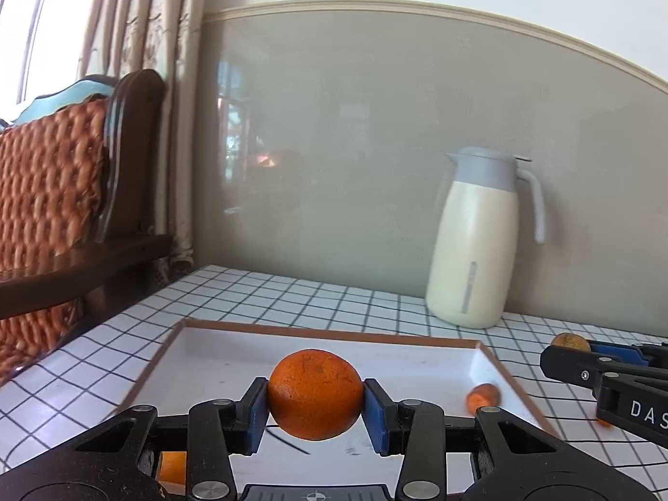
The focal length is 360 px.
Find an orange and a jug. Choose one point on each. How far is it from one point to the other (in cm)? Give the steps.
Orange: pixel (315, 389), depth ≈ 12.9 cm
Jug: pixel (475, 251), depth ≈ 48.8 cm
Difference in the image plane ≈ 25.3 cm
Depth difference = 48.8 - 12.9 = 35.9 cm
Total distance = sqrt(difference in the image plane^2 + depth difference^2) = sqrt(25.3^2 + 35.9^2) = 43.9 cm
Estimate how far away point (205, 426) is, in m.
0.086
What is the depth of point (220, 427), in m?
0.086
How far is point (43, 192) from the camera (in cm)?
55.2
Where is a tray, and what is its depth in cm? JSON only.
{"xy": [202, 361], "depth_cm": 36.9}
